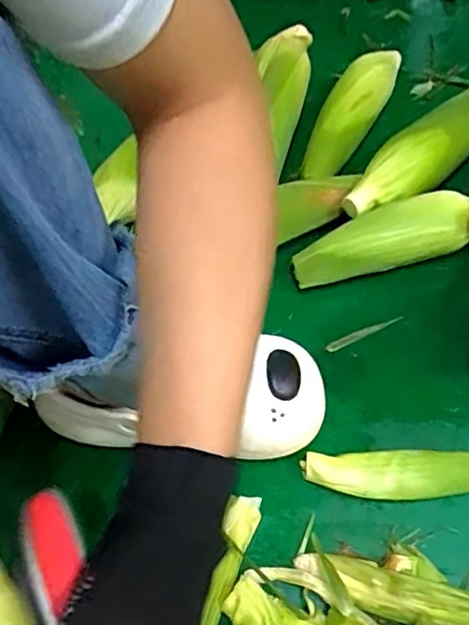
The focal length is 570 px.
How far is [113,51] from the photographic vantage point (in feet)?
0.82

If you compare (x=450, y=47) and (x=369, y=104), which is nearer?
(x=369, y=104)

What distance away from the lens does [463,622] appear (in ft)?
1.27

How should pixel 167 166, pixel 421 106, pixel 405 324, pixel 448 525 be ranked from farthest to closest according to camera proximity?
pixel 421 106
pixel 405 324
pixel 448 525
pixel 167 166

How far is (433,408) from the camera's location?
52.4 cm

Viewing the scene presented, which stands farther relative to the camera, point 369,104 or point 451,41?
point 451,41

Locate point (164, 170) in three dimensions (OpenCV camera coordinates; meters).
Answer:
(-0.030, -0.064, 0.287)

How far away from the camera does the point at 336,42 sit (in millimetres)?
876

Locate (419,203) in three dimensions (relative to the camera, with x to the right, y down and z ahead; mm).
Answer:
(190, -108, 584)

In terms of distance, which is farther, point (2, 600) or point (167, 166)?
point (167, 166)

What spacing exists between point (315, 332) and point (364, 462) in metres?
0.16

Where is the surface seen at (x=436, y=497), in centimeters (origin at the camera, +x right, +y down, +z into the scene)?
(17.7, 16.2, 46.4)

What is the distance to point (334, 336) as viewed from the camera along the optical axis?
1.904 ft

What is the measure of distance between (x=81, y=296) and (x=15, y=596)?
139 mm

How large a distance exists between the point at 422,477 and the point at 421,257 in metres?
0.24

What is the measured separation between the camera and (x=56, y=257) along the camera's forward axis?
275 millimetres

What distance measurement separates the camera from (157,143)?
287 mm

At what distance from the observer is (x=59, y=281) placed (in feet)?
0.92

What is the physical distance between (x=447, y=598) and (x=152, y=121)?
0.37 metres

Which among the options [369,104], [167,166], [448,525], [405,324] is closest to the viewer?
[167,166]

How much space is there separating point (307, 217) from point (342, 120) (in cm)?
14.4

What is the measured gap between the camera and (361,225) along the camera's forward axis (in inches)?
23.65

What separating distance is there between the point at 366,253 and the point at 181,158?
1.170 ft
